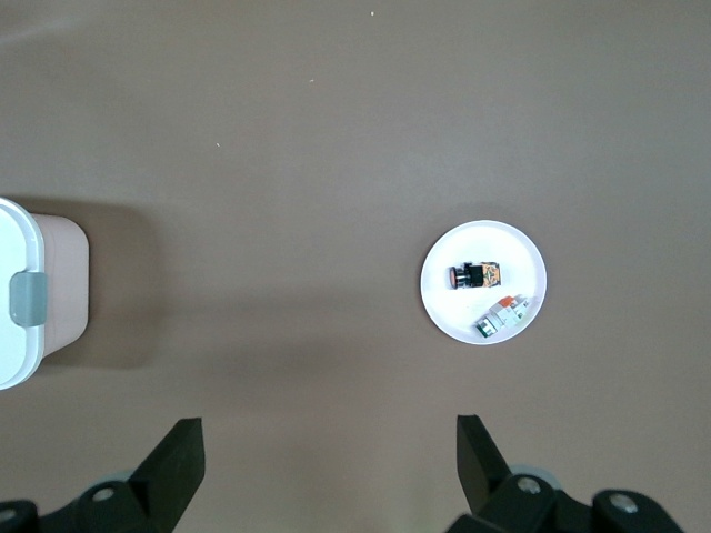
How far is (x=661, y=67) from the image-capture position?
2.012 ft

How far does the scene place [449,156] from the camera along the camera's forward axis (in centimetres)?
63.2

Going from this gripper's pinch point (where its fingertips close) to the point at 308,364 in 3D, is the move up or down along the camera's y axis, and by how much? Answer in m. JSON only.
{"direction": "down", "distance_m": 0.090}

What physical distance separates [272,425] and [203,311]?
0.211 m

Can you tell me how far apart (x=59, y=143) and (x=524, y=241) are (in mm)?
712

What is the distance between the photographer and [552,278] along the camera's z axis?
646mm

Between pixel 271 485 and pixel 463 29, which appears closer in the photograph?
pixel 463 29

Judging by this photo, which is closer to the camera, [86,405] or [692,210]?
[692,210]

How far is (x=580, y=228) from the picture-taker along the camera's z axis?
2.092ft

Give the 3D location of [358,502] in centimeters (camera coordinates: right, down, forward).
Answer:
(0.0, 37.8, 68.8)

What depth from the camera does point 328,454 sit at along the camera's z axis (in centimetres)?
68.2

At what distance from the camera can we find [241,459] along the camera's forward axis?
686 mm

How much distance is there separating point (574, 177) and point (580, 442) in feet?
1.352

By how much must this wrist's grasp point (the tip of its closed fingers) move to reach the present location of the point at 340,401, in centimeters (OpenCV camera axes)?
(-1.7, 14.9, 50.8)

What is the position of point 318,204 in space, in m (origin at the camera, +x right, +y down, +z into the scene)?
(-0.059, -0.095, 0.643)

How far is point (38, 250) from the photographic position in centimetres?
50.5

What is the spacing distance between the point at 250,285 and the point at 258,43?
357mm

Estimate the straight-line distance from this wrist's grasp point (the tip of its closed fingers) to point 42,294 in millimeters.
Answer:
509

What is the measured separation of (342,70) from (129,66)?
0.316 m

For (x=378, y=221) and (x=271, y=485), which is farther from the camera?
(x=271, y=485)

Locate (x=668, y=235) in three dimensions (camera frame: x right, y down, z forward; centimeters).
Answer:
(46.3, -4.8, 63.6)

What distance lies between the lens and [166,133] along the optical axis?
0.638 metres

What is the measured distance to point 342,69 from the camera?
623 millimetres

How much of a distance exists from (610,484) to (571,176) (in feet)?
1.609

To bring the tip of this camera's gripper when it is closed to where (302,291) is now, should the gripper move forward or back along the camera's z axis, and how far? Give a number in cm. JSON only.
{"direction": "forward", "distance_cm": 49.2}
